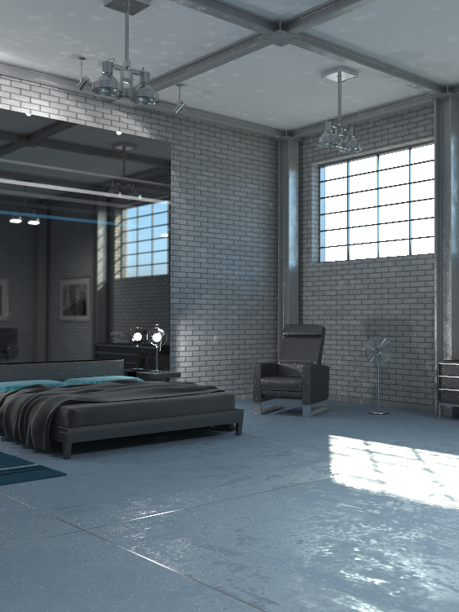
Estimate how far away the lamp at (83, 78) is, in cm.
789.3
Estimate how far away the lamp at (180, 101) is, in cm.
875.8
